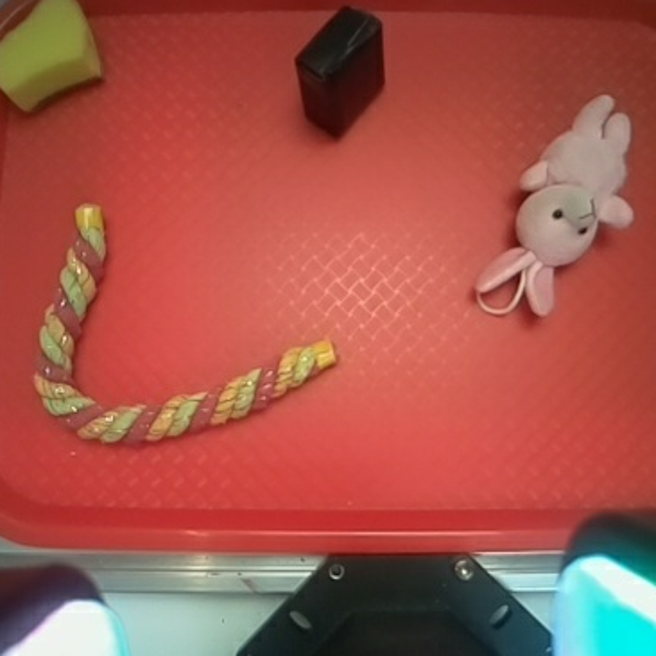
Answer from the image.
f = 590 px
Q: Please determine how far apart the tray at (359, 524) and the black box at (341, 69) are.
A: Just about 0.204 m.
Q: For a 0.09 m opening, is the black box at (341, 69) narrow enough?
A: Yes.
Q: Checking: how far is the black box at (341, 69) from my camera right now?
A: About 0.254 m.
